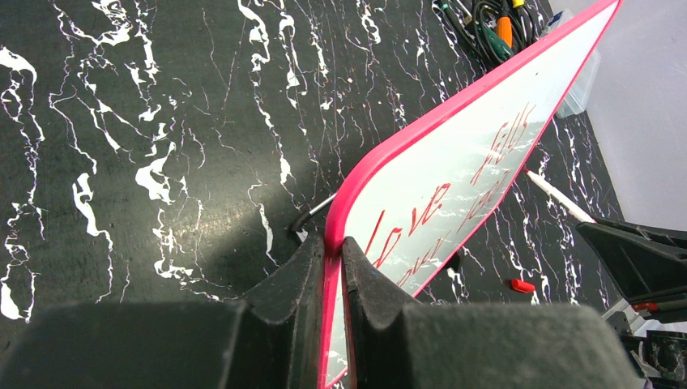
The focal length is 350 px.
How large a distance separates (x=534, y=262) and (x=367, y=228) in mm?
499

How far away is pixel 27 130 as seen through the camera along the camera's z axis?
0.271 meters

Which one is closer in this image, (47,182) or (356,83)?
(47,182)

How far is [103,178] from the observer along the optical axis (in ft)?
0.951

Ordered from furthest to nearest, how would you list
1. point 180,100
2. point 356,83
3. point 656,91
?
point 656,91 > point 356,83 > point 180,100

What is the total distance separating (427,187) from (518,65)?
8.1 centimetres

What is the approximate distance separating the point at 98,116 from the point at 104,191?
67 mm

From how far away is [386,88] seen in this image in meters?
0.470

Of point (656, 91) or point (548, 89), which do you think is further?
point (656, 91)

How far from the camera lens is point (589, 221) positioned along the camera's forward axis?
35.3 cm

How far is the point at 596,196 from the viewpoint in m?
0.688

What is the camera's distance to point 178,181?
31.8cm

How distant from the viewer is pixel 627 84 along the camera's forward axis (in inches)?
28.00

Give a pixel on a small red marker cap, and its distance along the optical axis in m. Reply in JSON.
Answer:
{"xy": [518, 285], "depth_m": 0.508}

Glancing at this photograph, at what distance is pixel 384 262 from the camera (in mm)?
215

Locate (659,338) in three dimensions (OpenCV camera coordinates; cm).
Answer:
(45.6, 19.8, 49.0)

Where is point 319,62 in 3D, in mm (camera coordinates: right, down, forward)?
(-21, -164, 424)

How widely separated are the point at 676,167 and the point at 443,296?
60.4 centimetres
